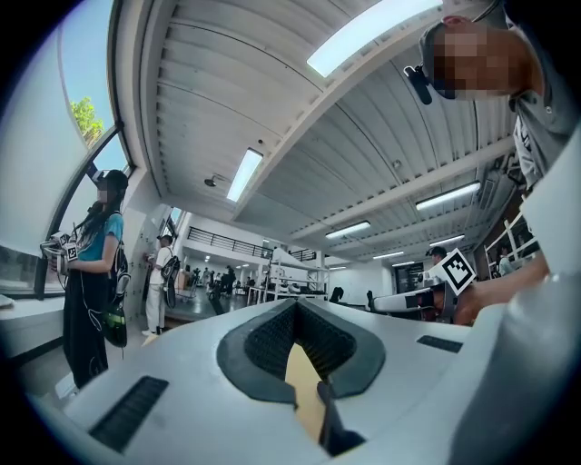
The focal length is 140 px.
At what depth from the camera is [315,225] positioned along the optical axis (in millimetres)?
3798

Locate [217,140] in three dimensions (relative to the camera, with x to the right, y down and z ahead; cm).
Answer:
(-109.2, -130.8, 159.0)

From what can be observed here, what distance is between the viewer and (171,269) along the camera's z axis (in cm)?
174.3

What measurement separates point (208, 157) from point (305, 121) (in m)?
1.648

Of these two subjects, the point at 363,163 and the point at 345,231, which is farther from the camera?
the point at 345,231

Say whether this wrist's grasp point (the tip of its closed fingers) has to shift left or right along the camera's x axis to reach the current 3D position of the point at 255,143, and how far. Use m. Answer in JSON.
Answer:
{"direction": "left", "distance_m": 0.545}

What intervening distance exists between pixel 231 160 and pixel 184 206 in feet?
6.619

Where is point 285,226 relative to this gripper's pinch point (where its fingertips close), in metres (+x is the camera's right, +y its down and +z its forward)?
(-0.282, -0.231, 4.059)

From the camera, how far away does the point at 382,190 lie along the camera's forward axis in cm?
230.4

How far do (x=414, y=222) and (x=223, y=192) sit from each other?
5000 mm

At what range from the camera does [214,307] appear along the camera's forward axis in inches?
60.81

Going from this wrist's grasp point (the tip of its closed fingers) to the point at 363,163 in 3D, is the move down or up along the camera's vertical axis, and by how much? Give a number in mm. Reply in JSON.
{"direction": "up", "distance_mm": 1105}

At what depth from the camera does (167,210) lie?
10.515 feet

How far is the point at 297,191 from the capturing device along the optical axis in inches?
102.83

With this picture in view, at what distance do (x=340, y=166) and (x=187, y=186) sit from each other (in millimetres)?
3148

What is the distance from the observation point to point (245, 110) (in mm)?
1236

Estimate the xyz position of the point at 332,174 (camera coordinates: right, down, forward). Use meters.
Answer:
(0.633, -0.958, 2.145)

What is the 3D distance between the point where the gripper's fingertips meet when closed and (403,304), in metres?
0.200

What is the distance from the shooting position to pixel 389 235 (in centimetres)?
388.4

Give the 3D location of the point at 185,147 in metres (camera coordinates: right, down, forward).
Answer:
(-1.719, -1.343, 1.635)

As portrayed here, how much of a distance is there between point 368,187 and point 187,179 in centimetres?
357.3

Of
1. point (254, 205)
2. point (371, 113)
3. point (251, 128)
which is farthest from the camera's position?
point (254, 205)

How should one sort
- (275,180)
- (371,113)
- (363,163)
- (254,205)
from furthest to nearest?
1. (254,205)
2. (275,180)
3. (363,163)
4. (371,113)

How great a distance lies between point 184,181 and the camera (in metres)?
2.365

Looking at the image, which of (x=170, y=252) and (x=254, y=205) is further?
(x=254, y=205)

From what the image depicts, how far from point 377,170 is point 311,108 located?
1413 mm

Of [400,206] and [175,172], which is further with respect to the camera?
[400,206]
